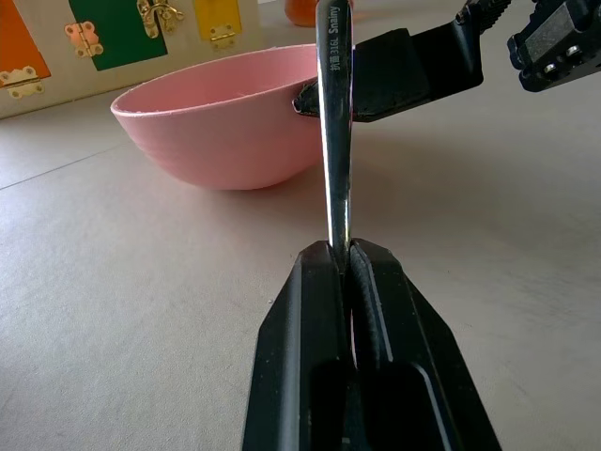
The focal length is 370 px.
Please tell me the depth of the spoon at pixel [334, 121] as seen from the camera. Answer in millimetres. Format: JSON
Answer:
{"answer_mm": 102}
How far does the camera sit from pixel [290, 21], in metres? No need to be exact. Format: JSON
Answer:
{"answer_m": 0.50}
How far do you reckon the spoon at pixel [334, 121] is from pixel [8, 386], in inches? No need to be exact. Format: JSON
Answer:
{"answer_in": 5}
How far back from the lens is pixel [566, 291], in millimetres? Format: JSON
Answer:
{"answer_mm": 138}
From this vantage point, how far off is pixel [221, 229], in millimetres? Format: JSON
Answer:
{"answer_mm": 181}
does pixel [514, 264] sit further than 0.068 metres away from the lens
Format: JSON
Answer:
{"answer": true}
